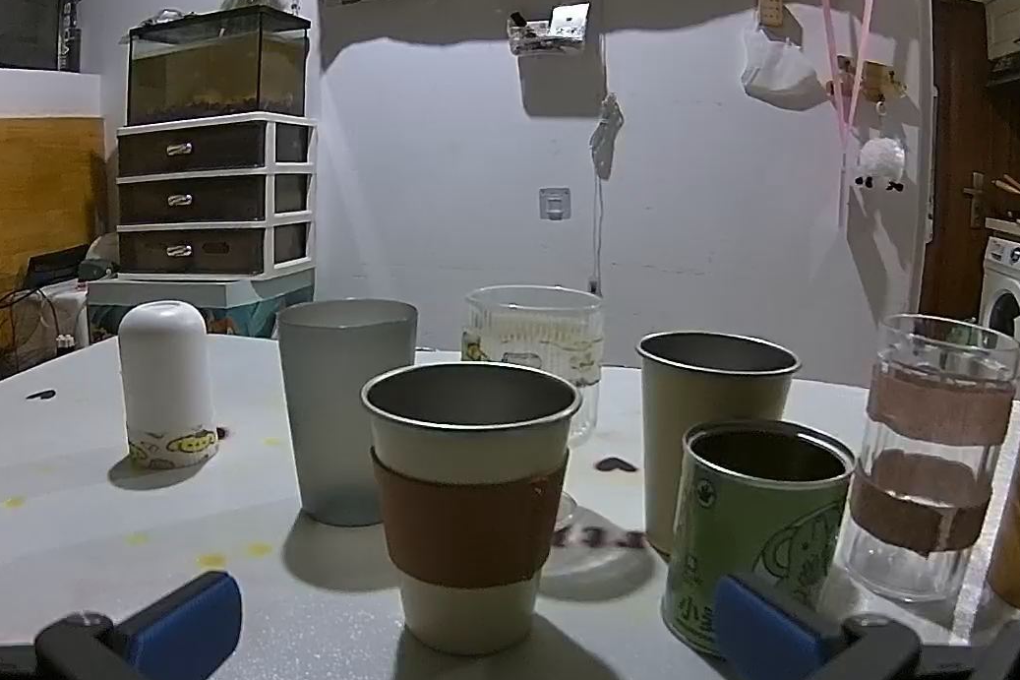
Suppose the white cup located at <470, 439> got nudged directly toward the metal cup located at <760, 505>. Would it move to the left or right in the image?
A. right
B. left
A.
If a tool must reach the metal cup located at <760, 505> from the side not facing the white cup located at <470, 439>, is that left or right, from the camera's view?
A. left
B. right
B.
